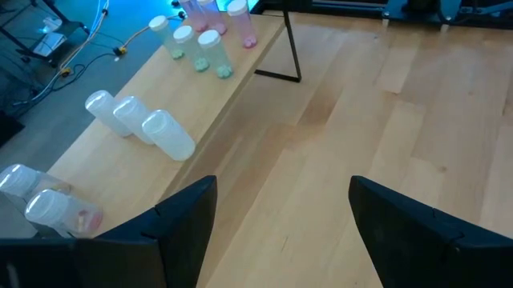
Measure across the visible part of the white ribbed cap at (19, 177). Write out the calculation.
Physical span ≈ 3.3 cm
Endpoints: (14, 194), (23, 165)
Span in the image = √((23 − 14)² + (194 − 165)²) = 30 px
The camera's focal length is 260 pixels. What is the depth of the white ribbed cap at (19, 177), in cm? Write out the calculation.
Depth = focal length × physical span / span in the image = 260 × 3.3 / 30 = 28.6 cm
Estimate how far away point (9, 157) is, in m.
2.031
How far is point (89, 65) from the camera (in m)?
2.459
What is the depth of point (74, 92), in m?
2.276
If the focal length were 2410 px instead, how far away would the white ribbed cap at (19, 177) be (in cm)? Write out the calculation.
Depth = focal length × physical span / span in the image = 2410 × 3.3 / 30 = 265.1 cm
